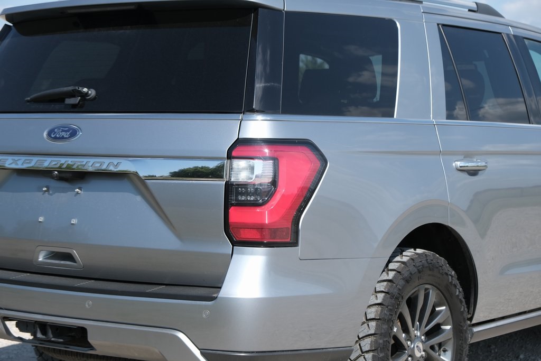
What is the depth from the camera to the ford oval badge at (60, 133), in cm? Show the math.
Edge pixels: (44, 134), (81, 132)
Real span across the view: about 14.2 cm
Apparent span = sqrt((81 - 44)^2 + (134 - 132)^2) = 37 px
Focal length: about 1250 px
Distance = focal length * real span / apparent span = 1250 * 14.2 / 37 = 479.7 cm
